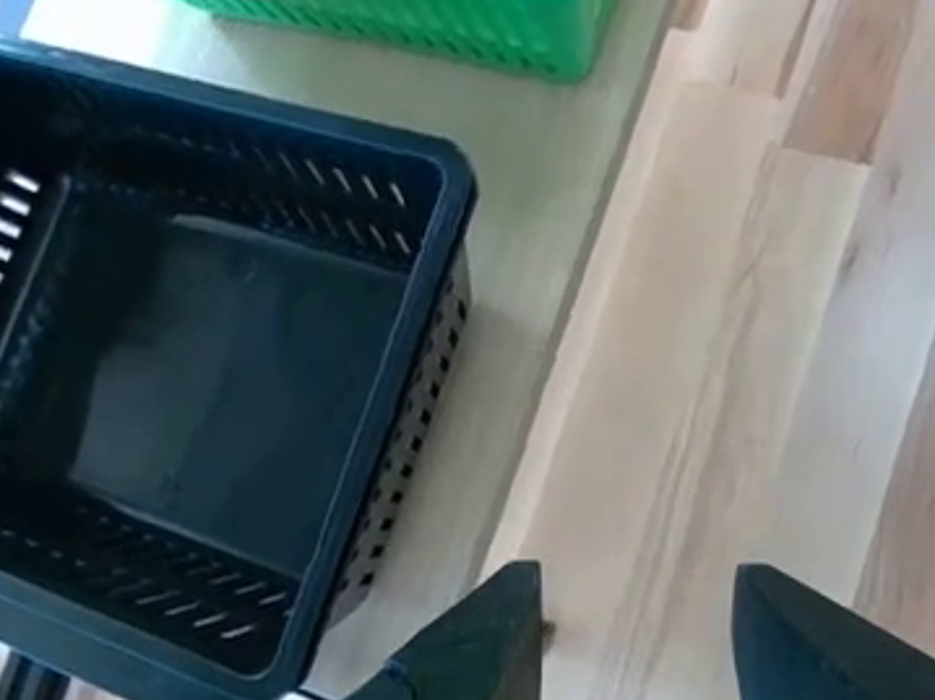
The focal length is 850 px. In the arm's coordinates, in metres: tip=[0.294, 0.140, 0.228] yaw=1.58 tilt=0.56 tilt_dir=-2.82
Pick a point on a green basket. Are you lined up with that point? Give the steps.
Green basket: at (514, 24)
Where the gripper would land: (717, 610)
Gap right in the picture ≈ -0.037 m
Gap up in the picture ≈ 0.136 m
Picture right, in the arm's axes = (cos(yaw), sin(yaw)) = (cos(1.58), sin(1.58)) = (-0.009, 1.000)
Picture up, in the arm's axes = (-sin(yaw), cos(yaw)) = (-1.000, -0.009)
Move = gap right · picture right + gap up · picture up = -0.037 · (-0.009, 1.000) + 0.136 · (-1.000, -0.009) = (-0.136, -0.038) m
New position = tip + move = (0.294, 0.140) + (-0.136, -0.038) = (0.158, 0.102) m
Length of the move = √((-0.136)² + (-0.038)²) = 0.141 m
Lined up (within 0.02 m)? 0.141 ≥ 0.02, so no
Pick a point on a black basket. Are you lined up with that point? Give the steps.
Black basket: at (105, 318)
Where the gripper would land: (717, 610)
Gap right in the picture ≈ -0.162 m
Gap up in the picture ≈ 0.080 m
Picture right, in the arm's axes = (cos(yaw), sin(yaw)) = (cos(1.58), sin(1.58)) = (-0.009, 1.000)
Picture up, in the arm's axes = (-sin(yaw), cos(yaw)) = (-1.000, -0.009)
Move = gap right · picture right + gap up · picture up = -0.162 · (-0.009, 1.000) + 0.080 · (-1.000, -0.009) = (-0.079, -0.163) m
New position = tip + move = (0.294, 0.140) + (-0.079, -0.163) = (0.215, -0.023) m
Length of the move = √((-0.079)² + (-0.163)²) = 0.181 m
Lined up (within 0.02 m)? 0.181 ≥ 0.02, so no
